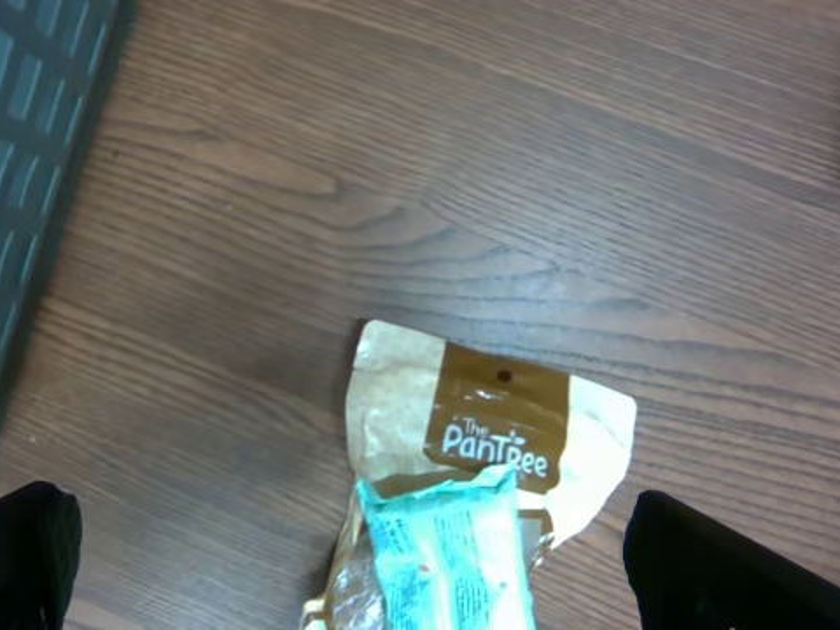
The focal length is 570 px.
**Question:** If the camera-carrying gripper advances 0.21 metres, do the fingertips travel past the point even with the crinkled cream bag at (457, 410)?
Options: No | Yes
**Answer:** Yes

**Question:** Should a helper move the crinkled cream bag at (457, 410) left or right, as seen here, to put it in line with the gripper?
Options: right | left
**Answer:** left

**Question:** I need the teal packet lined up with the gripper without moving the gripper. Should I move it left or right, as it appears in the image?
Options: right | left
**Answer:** left

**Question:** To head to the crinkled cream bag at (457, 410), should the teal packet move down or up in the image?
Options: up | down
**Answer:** up

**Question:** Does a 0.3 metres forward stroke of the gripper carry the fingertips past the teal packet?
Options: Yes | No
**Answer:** Yes

